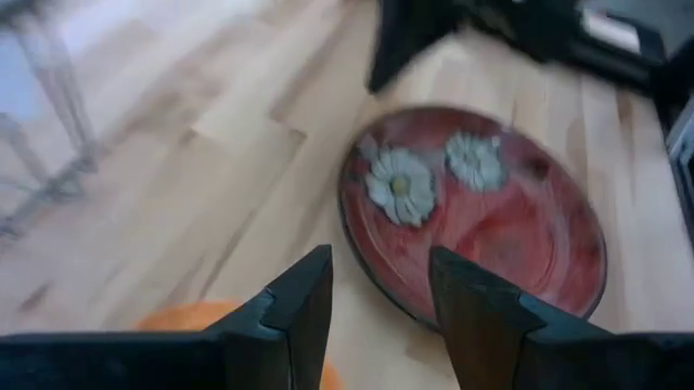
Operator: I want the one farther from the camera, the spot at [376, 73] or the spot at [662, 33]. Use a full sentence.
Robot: Of the spot at [376, 73] and the spot at [662, 33], the one sitting further away is the spot at [662, 33].
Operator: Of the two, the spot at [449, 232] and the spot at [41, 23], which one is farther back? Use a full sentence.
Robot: Between the spot at [449, 232] and the spot at [41, 23], the one lying at greater depth is the spot at [41, 23].
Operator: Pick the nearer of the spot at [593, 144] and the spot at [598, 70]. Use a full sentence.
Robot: Between the spot at [593, 144] and the spot at [598, 70], the lens is nearest to the spot at [593, 144].
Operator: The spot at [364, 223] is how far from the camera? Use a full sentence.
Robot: From the lens, the spot at [364, 223] is about 25.0 cm away.
